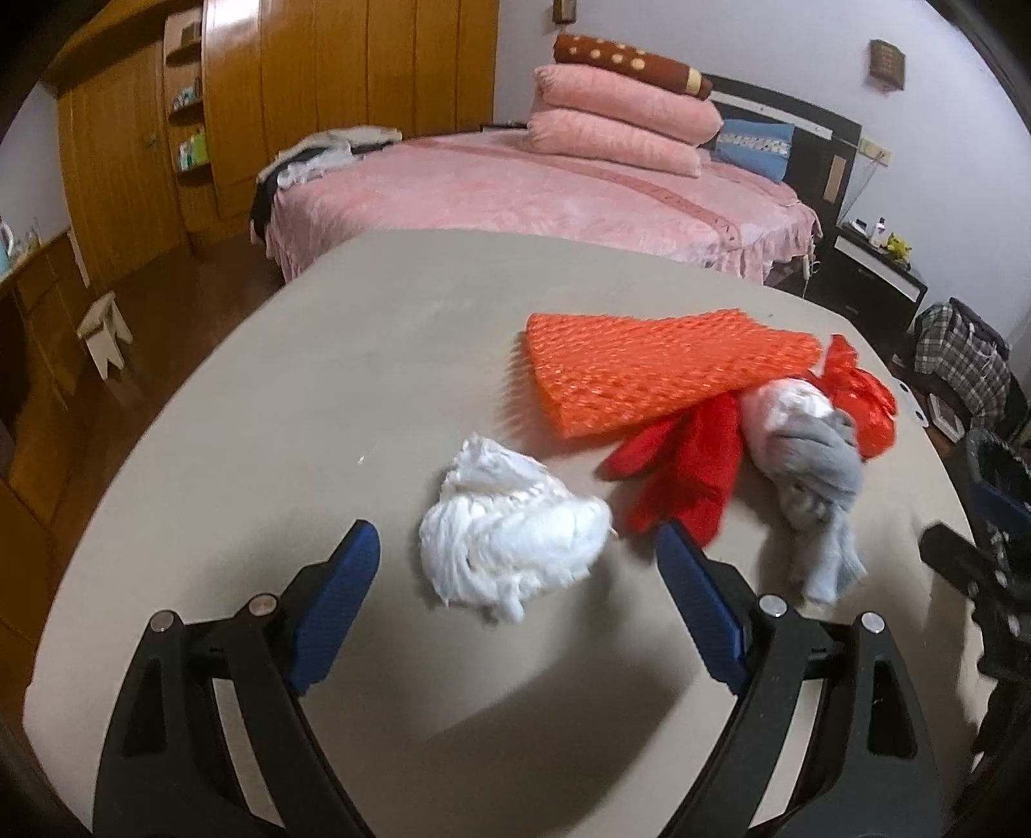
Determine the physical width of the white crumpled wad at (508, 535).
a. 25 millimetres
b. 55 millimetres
b
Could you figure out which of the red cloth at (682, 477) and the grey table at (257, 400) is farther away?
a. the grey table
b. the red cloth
a
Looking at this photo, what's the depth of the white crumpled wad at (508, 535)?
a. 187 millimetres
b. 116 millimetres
b
